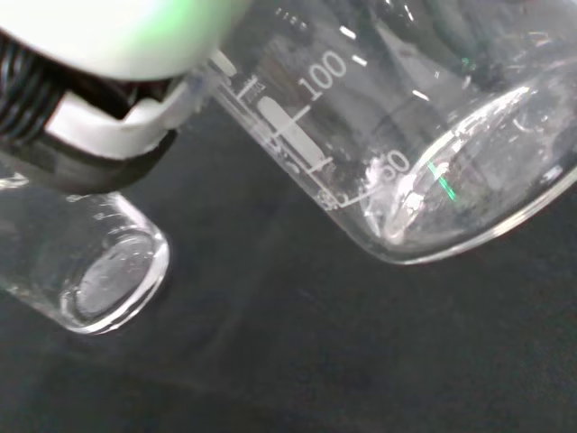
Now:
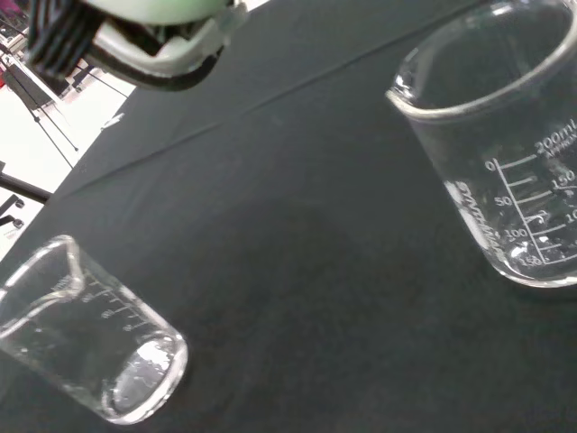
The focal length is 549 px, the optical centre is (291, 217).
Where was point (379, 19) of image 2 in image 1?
out of view
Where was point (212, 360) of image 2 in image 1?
[199, 271]
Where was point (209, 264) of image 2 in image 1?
[207, 144]
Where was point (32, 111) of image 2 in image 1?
out of view
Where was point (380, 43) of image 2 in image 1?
out of view
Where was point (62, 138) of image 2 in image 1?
out of view
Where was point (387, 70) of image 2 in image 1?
out of view
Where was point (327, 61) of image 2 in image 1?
out of view
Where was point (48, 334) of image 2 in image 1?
out of view
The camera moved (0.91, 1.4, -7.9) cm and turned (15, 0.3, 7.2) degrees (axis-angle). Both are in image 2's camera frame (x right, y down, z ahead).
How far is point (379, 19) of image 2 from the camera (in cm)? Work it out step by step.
Match in image 1: out of view, so can't triangulate
Estimated depth ≈ 55.7 cm
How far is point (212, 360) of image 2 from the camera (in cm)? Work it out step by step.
Match in image 1: (199, 271)
Lens distortion: small
Without the rotation = (199, 271) rotated by (-15, -0.3, -7.2) degrees = (207, 436)
Shift in y = 436 - 360 = 76 px
Pixels from centre = 436 - 217 = 219 px
Depth = (focal length × move down - pixels from centre × move ahead) / shift = (549 × 1.4 - 219 × (-7.9)) / 76 = (768.6 - (-1730.1)) / 76 = 2498.7 / 76 = 32.9 cm
